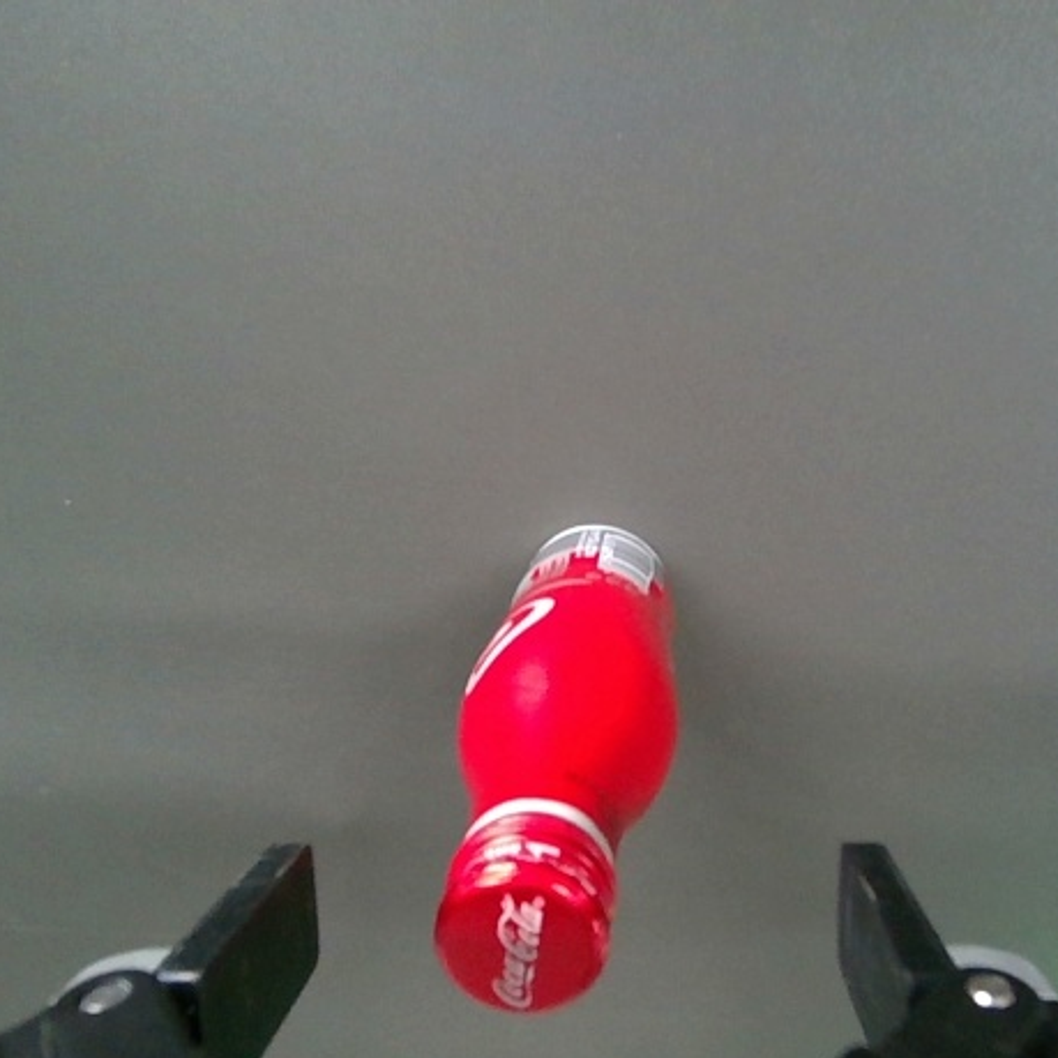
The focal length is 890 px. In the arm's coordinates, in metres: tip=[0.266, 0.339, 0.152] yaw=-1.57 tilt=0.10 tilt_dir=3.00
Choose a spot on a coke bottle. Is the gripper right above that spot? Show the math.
Coke bottle: pixel (570, 692)
Going straight down, the gripper lands at: (567, 859)
Error right in the picture ≈ -0.002 m
Error up in the picture ≈ 0.012 m
Picture right, in the arm's axes = (cos(yaw), sin(yaw)) = (cos(-1.57), sin(-1.57)) = (0.001, -1.000)
Picture up, in the arm's axes = (-sin(yaw), cos(yaw)) = (1.000, 0.001)
Move = error right × picture right + error up × picture up = -0.002 × (0.001, -1.000) + 0.012 × (1.000, 0.001) = (0.012, 0.002) m
Target = tip + move = (0.266, 0.339) + (0.012, 0.002) = (0.278, 0.341) m
Length of the move = √(0.012² + 0.002²) = 0.012 m
Lined up (within 0.02 m)? 0.012 < 0.02, so yes
